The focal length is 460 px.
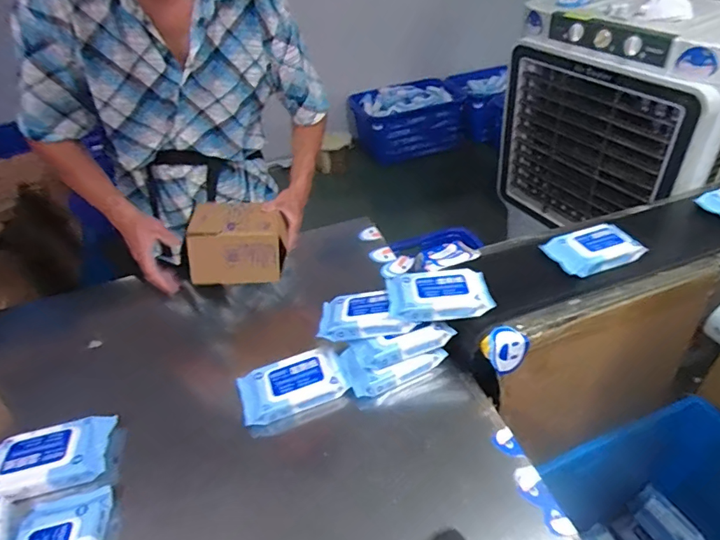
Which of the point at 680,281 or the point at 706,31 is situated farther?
the point at 706,31

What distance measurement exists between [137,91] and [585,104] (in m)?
1.111

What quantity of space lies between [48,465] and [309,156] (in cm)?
71.4

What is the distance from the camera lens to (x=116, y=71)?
80.0cm

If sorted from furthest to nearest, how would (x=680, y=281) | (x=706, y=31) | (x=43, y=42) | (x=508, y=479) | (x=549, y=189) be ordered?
(x=549, y=189) > (x=706, y=31) > (x=680, y=281) > (x=43, y=42) > (x=508, y=479)

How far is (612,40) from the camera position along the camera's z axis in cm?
109.3

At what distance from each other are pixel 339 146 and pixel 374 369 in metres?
2.289

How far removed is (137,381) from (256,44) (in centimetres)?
89.9

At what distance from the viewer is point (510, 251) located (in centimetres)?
94.7

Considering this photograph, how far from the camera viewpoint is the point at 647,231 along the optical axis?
3.593 feet

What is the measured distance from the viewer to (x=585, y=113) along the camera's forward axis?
1.253 metres

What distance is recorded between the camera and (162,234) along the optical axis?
86.9 cm

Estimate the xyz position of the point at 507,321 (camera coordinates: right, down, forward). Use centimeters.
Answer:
(26.5, 9.3, 79.5)

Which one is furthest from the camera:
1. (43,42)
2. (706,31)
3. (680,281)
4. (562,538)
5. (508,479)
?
(706,31)

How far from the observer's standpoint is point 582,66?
1.184m

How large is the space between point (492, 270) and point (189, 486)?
0.666 m

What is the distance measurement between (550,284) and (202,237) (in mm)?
643

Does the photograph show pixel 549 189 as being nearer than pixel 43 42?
No

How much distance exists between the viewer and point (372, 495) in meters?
0.689

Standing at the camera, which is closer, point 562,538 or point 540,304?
point 562,538

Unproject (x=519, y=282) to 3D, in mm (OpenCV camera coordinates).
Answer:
(309, 24, 856)

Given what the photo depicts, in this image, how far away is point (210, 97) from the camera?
0.907m

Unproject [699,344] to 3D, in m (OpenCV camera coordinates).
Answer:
(1.171, 0.256, 1.475)
